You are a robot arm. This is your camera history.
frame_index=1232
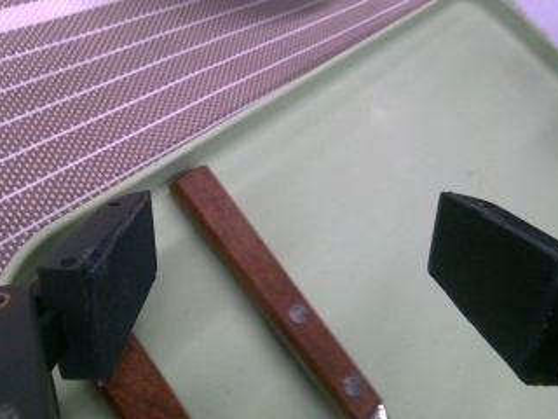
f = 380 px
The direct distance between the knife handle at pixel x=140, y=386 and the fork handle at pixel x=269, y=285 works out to 1.9 inches.
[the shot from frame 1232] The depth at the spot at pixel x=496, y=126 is 9.5 inches.
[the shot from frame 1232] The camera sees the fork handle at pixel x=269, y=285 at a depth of 5.0 inches.
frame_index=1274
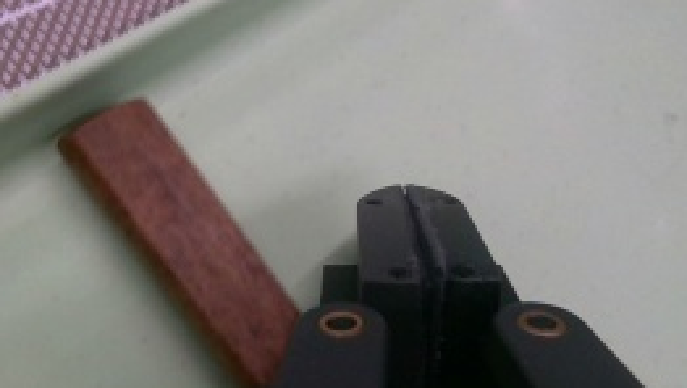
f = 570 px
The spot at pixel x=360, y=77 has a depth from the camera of 5.0 inches.
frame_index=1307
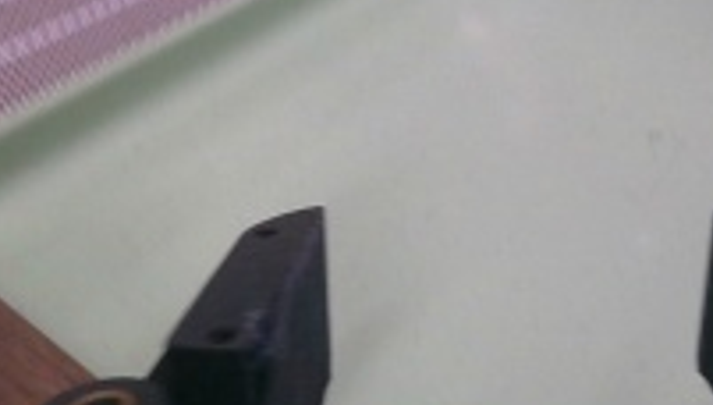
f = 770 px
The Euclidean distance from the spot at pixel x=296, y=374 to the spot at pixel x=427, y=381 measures 2.8 inches.
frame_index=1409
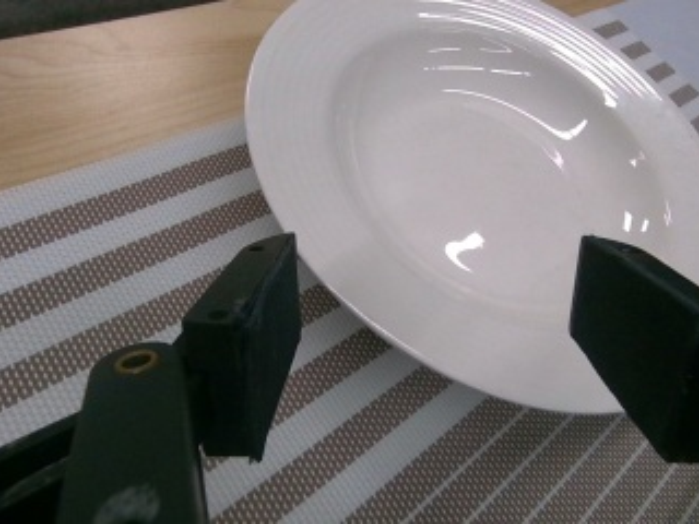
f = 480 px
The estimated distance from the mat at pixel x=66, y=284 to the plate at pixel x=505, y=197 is 6.7 inches.
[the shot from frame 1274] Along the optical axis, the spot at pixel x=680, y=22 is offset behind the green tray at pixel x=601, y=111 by 1.3 inches.
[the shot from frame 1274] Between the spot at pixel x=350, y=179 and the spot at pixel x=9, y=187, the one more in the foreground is the spot at pixel x=9, y=187.
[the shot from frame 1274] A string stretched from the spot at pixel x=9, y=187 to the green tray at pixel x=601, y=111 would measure 5.6 inches.
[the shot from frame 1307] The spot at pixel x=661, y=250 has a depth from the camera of 7.6 inches.
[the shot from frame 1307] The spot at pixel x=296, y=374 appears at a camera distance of 3.4 inches.
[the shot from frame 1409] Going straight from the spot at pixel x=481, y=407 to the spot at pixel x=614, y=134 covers 6.0 inches.
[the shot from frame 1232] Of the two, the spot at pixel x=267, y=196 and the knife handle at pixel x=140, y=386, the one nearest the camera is the knife handle at pixel x=140, y=386.
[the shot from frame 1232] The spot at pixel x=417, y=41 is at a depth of 9.7 inches.
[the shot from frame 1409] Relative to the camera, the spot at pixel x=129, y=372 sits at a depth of 2.7 inches.
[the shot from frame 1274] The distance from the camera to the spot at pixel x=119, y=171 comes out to 3.5 inches.
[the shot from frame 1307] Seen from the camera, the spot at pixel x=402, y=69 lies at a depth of 7.6 inches.
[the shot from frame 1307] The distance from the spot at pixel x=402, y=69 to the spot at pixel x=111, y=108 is 2.8 inches.
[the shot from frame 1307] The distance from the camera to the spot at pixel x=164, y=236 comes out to 5.9 inches.
